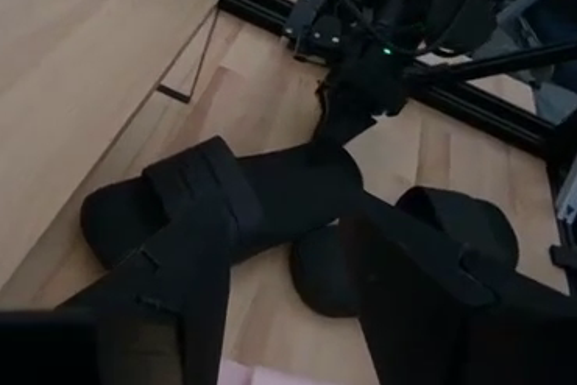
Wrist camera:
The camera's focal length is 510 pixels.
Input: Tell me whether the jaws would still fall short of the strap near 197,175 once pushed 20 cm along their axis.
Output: yep
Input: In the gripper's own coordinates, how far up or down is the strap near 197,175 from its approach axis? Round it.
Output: 5 in down
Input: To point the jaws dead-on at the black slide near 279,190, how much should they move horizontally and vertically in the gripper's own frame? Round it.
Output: 1 in right; 7 in down
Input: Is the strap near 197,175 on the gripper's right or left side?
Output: left
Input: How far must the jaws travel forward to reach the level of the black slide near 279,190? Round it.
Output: approximately 14 in
